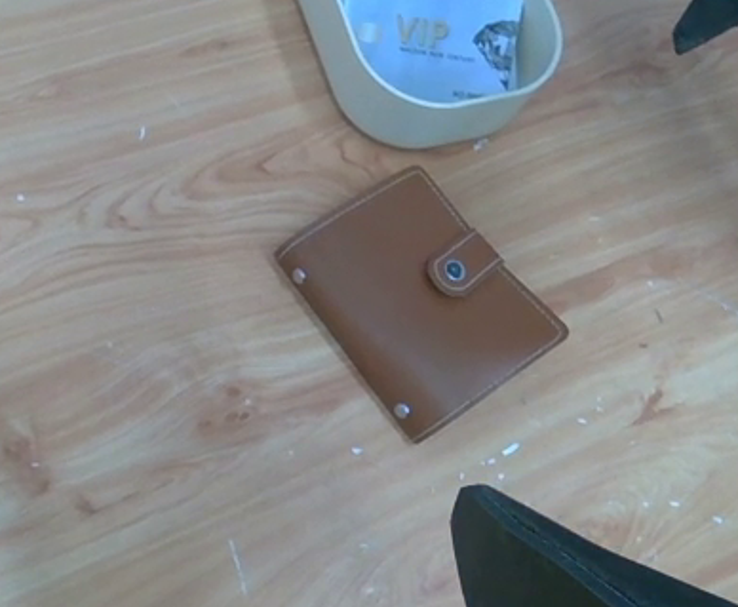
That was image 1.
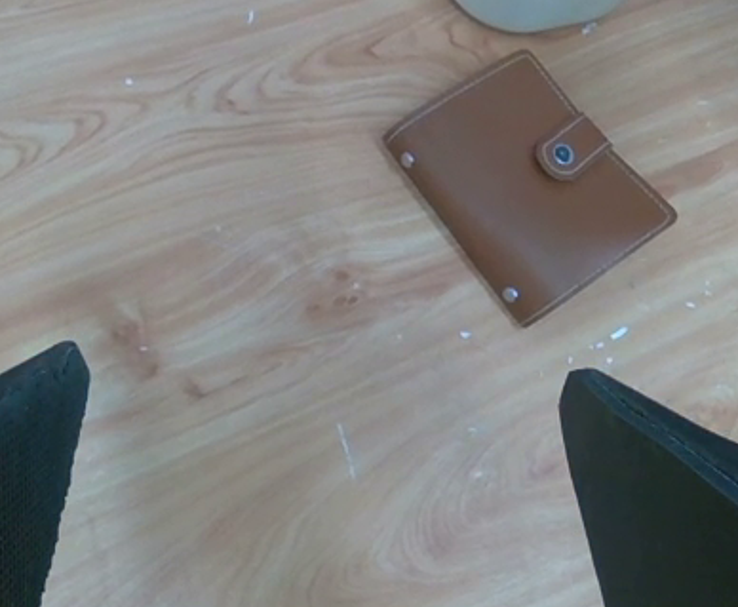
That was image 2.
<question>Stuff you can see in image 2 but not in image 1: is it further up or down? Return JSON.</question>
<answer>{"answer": "down"}</answer>
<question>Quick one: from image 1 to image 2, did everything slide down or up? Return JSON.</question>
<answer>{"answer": "up"}</answer>
